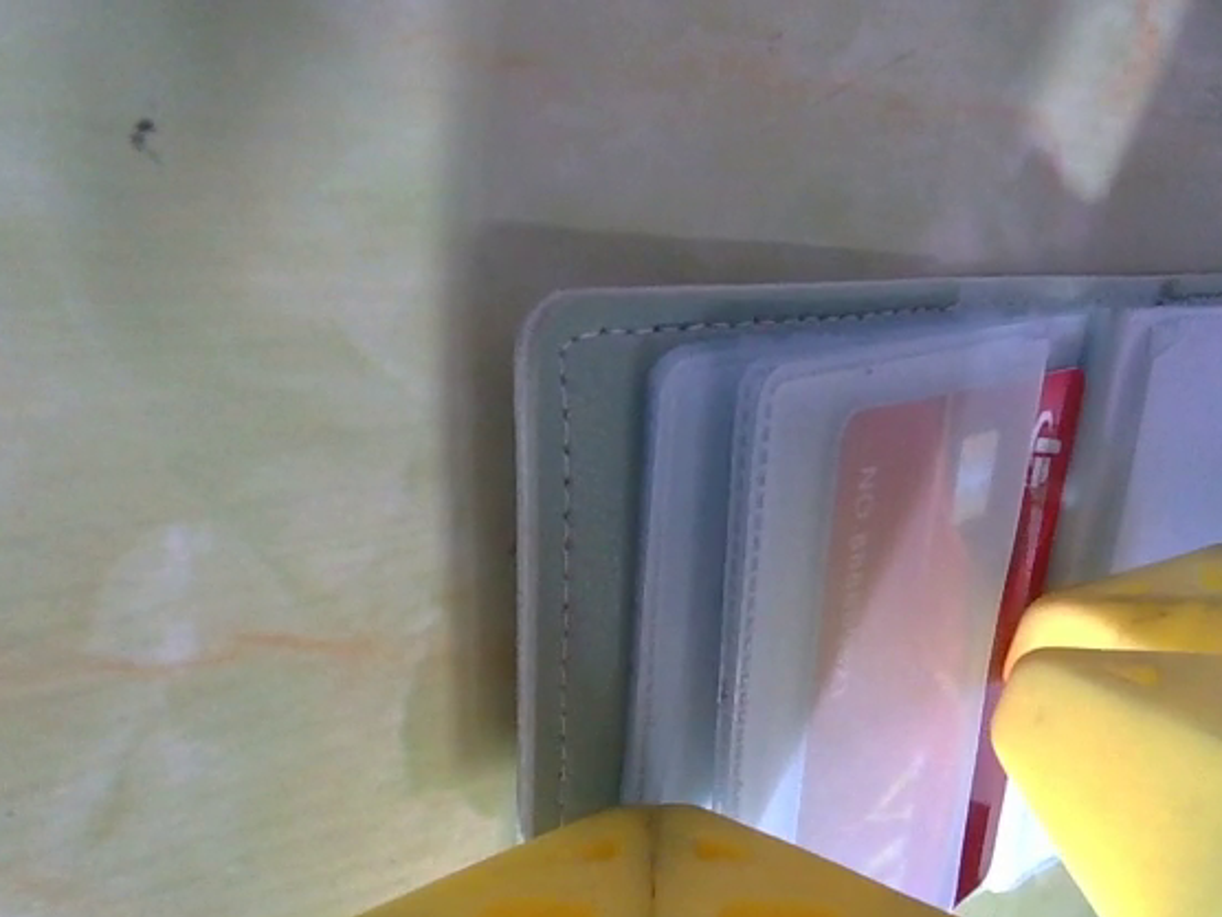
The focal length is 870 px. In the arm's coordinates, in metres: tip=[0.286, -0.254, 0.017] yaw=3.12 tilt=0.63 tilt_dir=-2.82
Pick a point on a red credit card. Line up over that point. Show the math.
Red credit card: pixel (1062, 396)
Where the gripper would land: (653, 797)
Gap right in the picture ≈ 0.066 m
Gap up in the picture ≈ 0.039 m
Picture right, in the arm's axes = (cos(yaw), sin(yaw)) = (cos(3.12), sin(3.12)) = (-1.000, 0.022)
Picture up, in the arm's axes = (-sin(yaw), cos(yaw)) = (-0.022, -1.000)
Move = gap right * picture right + gap up * picture up = 0.066 * (-1.000, 0.022) + 0.039 * (-0.022, -1.000) = (-0.067, -0.038) m
Goal = tip + move = (0.286, -0.254) + (-0.067, -0.038) = (0.219, -0.292) m
Distance to move = sqrt((-0.067)^2 + (-0.038)^2) = 0.077 m
Lined up before moving (within 0.02 m)? 0.077 >= 0.02, so no
